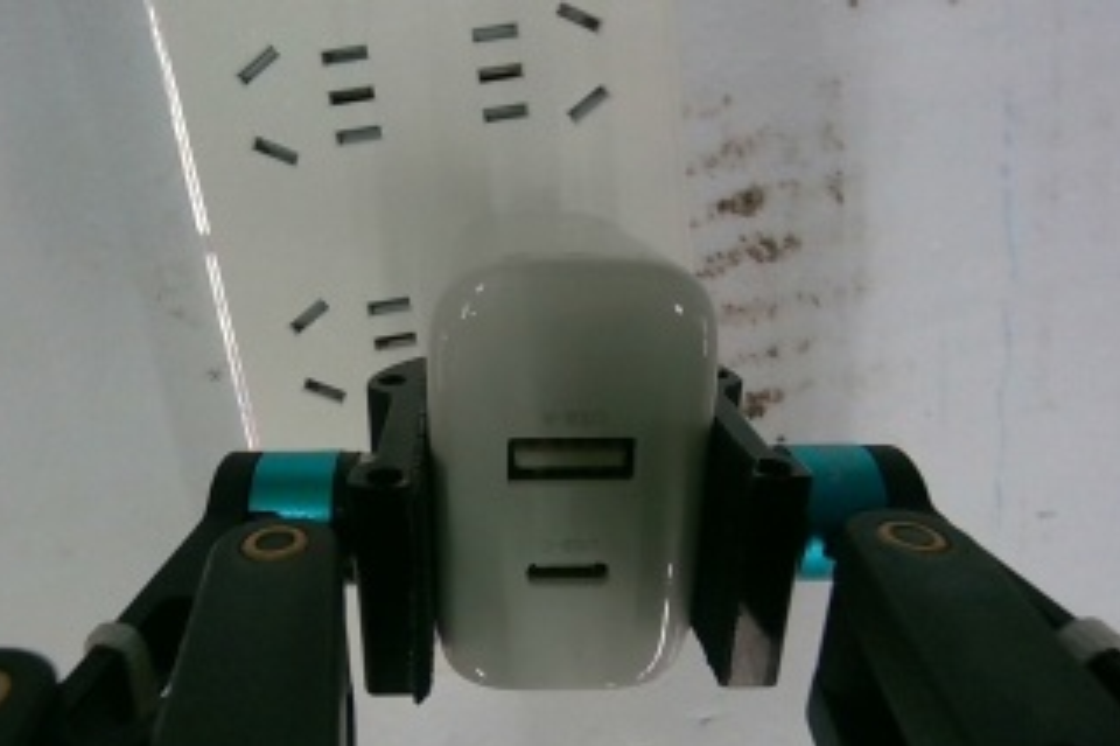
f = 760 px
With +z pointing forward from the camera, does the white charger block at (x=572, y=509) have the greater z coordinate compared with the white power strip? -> no
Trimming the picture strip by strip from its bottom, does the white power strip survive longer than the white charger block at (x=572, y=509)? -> yes
